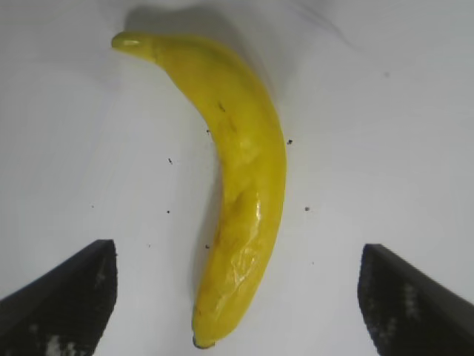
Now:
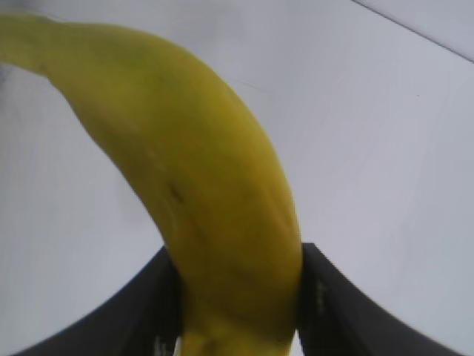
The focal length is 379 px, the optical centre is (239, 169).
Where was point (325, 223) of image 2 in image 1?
[434, 97]
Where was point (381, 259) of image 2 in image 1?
out of view
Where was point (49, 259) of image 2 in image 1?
[36, 131]
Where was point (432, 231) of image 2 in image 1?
out of view
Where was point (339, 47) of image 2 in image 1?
out of view
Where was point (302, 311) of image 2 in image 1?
on the gripper
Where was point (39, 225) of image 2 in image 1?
[16, 80]
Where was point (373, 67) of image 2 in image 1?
out of view
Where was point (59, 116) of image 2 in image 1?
out of view
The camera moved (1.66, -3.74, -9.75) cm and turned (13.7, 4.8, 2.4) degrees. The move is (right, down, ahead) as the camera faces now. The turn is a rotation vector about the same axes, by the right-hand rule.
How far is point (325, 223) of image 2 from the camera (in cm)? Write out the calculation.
Match in image 1: (434, 97)
Lens distortion: small
With the camera's turn undone = (434, 97) rotated by (-13.7, -4.8, -2.4) degrees = (391, 182)
Shift in x = 391 - 325 = 66 px
Pixels from centre = 391 - 239 = 152 px
Depth = (focal length * move right - pixels from centre * move ahead) / shift = (379 * 1.66 - 152 * (-9.75)) / 66 = (629.14 - (-1482)) / 66 = 2111.14 / 66 = 32.0 cm
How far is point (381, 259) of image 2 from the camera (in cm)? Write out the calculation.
Match in image 1: out of view, so can't triangulate
Depth by eye: about 33.1 cm
